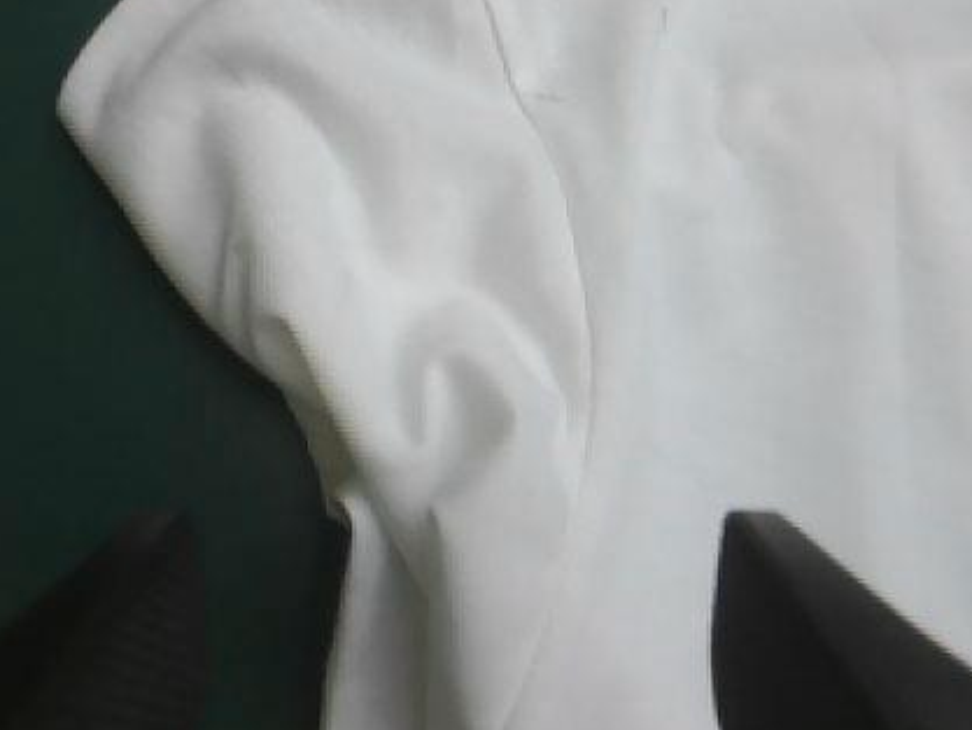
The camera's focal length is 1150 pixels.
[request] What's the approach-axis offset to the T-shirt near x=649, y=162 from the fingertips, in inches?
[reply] Along the gripper's pointing direction, the T-shirt near x=649, y=162 lies ahead of the fingertips by 5.1 inches.
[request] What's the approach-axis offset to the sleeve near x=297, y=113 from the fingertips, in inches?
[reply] Along the gripper's pointing direction, the sleeve near x=297, y=113 lies ahead of the fingertips by 4.5 inches.
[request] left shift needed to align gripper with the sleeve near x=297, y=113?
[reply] Yes
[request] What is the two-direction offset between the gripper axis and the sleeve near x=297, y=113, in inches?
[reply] The alignment correction needed for the sleeve near x=297, y=113 in gripper coordinates is 1.2 inches left and 1.0 inches up.
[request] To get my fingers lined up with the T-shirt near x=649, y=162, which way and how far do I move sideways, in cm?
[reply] Lining my fingers up with the T-shirt near x=649, y=162 takes a sideways move of 3.9 centimeters right.
